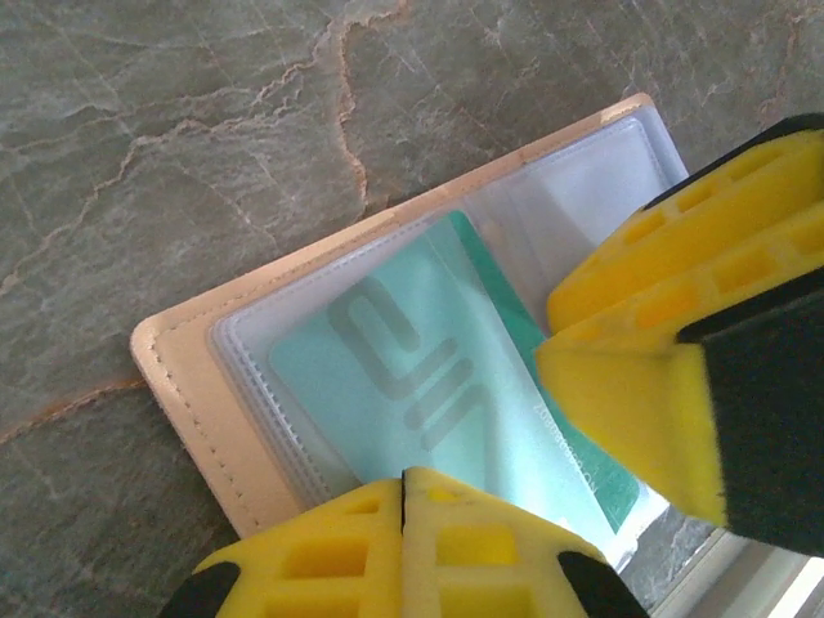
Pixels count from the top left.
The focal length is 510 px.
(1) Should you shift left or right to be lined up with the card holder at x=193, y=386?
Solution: Hmm, left.
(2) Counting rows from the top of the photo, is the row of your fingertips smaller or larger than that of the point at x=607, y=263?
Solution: The row number is larger for the fingertips.
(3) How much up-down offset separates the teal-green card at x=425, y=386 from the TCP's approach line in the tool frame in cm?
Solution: Shift 1.2 cm up to line up.
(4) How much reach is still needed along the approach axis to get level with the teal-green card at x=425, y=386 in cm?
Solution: Estimated 1.8 cm.
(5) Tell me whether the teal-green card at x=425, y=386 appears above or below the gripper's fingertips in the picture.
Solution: In the picture, the teal-green card at x=425, y=386 is above the gripper's fingertips.
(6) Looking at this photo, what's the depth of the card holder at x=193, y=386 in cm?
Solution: Roughly 8.9 cm from the viewpoint.
